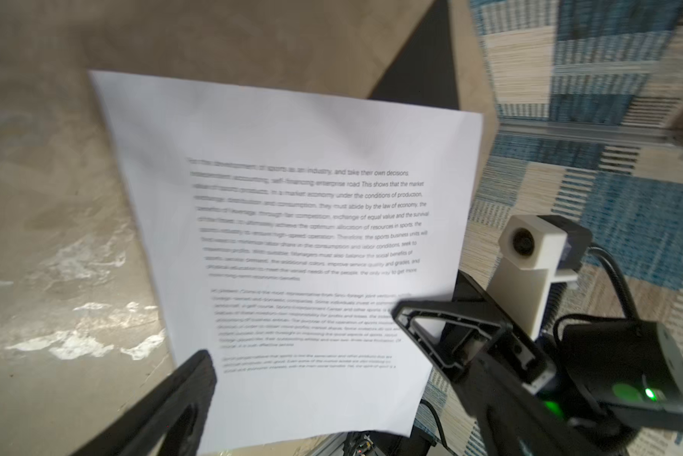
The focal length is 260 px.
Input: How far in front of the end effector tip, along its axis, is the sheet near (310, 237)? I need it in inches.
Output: 3.5
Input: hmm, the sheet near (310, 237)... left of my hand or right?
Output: left
